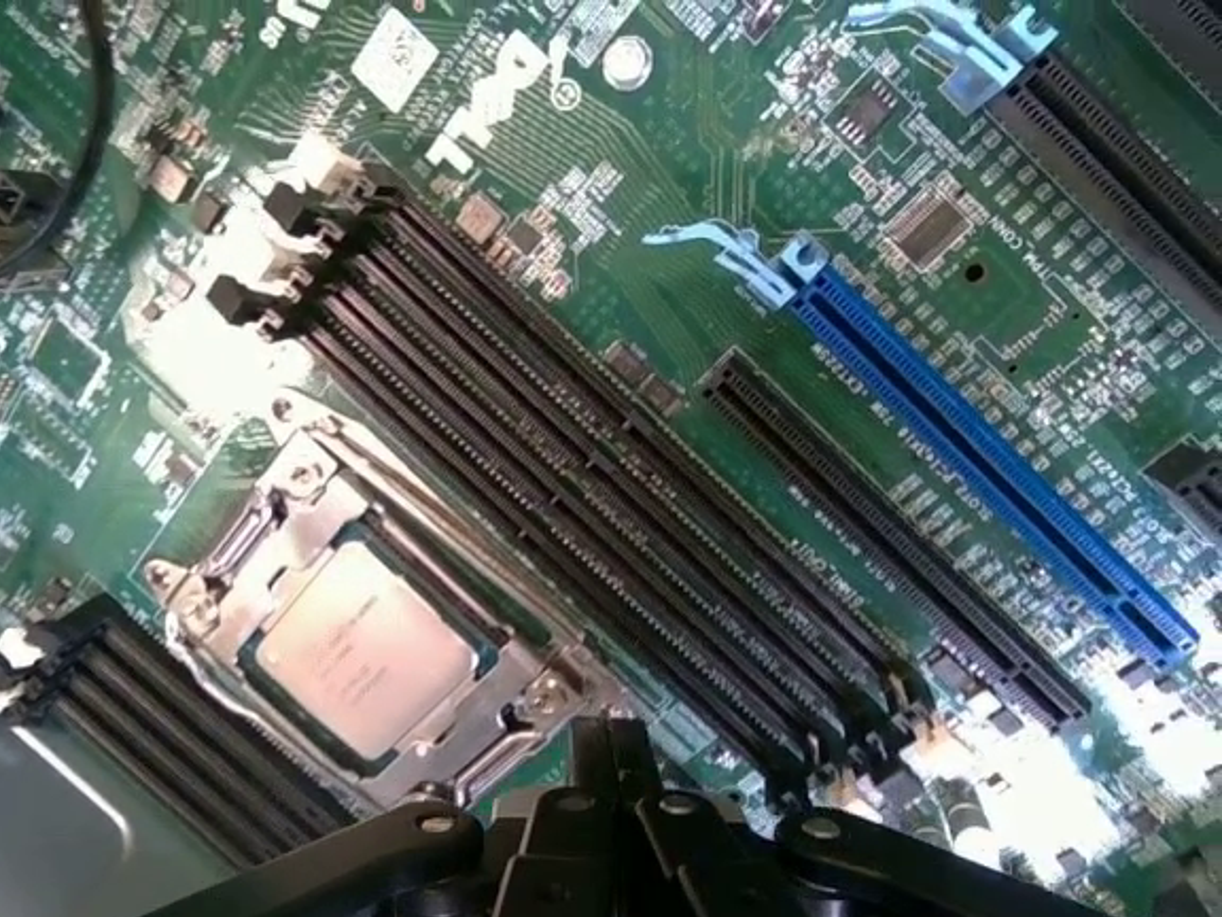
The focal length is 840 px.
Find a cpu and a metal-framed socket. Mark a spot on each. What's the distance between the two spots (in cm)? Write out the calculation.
Cpu: pixel (368, 646), depth: about 18.2 cm
Metal-framed socket: pixel (202, 578), depth: about 19.1 cm
Gap across the image: about 4.2 cm
Depth gap = 19.1 - 18.2 = 0.9 cm
Straight-line distance = sqrt(gap across the image^2 + depth gap^2) = sqrt(4.2^2 + 0.9^2) = 4.3 cm
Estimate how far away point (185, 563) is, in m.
0.198
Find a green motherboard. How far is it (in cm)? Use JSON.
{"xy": [58, 361], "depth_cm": 18.7}
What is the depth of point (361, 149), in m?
0.155
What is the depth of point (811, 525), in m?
0.159
